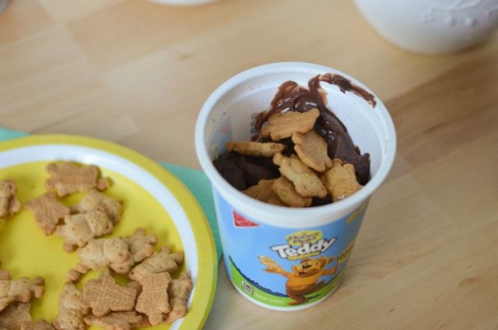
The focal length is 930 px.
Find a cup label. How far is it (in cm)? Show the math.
Position in the image: (285, 257)
Endpoints: (224, 254), (347, 260)
Apparent span = sqrt((347 - 224)^2 + (260 - 254)^2) = 123 px
Real span ≈ 6.0 cm
Distance from the camera = focal length * real span / apparent span = 930 * 6.0 / 123 = 45.4 cm
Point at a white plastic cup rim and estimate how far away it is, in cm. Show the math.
Position in the image: (280, 211)
Endpoints: (196, 124), (380, 184)
Apparent span = sqrt((380 - 196)^2 + (184 - 124)^2) = 194 px
Real span ≈ 8.8 cm
Distance from the camera = focal length * real span / apparent span = 930 * 8.8 / 194 = 42.2 cm
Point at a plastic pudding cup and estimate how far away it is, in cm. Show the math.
Position in the image: (289, 230)
Endpoints: (289, 62), (289, 310)
Apparent span = 310 - 62 = 248 px
Real span ≈ 12.1 cm
Distance from the camera = focal length * real span / apparent span = 930 * 12.1 / 248 = 45.4 cm
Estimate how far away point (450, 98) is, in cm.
57.6
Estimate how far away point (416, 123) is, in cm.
56.5
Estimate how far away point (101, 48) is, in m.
0.606
